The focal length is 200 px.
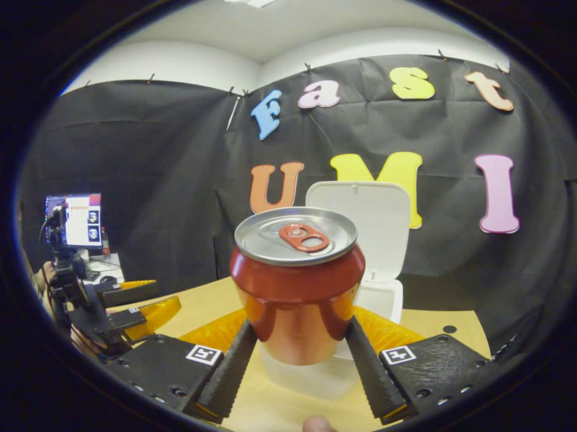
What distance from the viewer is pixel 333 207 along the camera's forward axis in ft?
1.10

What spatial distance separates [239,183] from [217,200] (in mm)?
209

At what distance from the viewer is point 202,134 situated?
3.491ft

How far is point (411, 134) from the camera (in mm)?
534

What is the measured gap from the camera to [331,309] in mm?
74

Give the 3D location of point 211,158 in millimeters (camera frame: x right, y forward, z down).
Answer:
(-502, 1119, -421)

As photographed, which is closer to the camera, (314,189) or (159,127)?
(314,189)

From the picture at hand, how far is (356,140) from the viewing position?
668 mm

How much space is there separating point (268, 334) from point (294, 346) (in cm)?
1.8

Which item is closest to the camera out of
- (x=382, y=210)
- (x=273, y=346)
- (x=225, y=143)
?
(x=273, y=346)

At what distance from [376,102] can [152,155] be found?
1212 millimetres

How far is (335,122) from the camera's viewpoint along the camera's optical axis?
0.73 meters

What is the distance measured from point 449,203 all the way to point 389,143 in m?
0.32

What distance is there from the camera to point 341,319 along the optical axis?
0.273ft

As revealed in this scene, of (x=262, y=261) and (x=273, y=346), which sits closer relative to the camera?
(x=262, y=261)

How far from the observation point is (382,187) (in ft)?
0.94

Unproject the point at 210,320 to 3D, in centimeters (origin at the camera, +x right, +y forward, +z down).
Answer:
(-27.7, 52.5, 40.0)

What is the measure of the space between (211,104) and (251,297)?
1.47 metres

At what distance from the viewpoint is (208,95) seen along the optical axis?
1.03 meters

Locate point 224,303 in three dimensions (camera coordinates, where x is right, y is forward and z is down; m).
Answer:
(-0.258, 0.649, 0.385)

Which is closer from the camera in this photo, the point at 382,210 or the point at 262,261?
the point at 262,261

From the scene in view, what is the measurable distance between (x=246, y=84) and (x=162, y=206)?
1.23 metres

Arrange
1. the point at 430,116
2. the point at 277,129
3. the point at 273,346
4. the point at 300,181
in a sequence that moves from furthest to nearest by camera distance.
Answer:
the point at 277,129 > the point at 300,181 > the point at 430,116 > the point at 273,346
